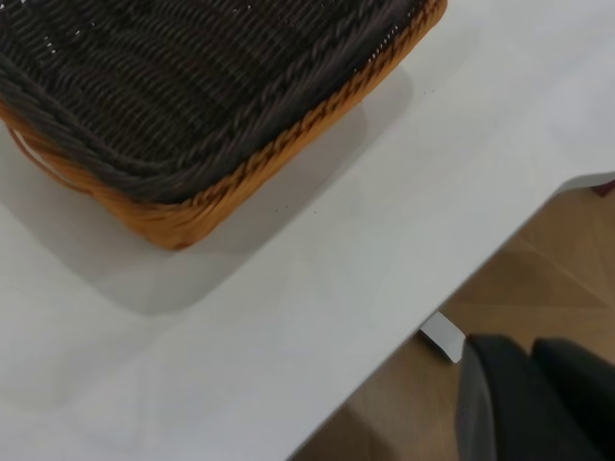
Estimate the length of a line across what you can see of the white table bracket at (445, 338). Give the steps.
Physical span ~ 6.0 cm
Edges: (437, 347), (456, 326)
Apparent span = sqrt((456 - 437)**2 + (347 - 326)**2) = 28 px
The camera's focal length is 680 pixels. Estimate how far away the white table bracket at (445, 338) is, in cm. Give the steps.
Distance = focal length * physical span / apparent span = 680 * 6.0 / 28 = 145.7 cm
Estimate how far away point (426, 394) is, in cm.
134.3
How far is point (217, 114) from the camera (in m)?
0.483
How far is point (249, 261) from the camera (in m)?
0.450
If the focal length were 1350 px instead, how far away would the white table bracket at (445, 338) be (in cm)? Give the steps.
Distance = focal length * physical span / apparent span = 1350 * 6.0 / 28 = 289.3 cm
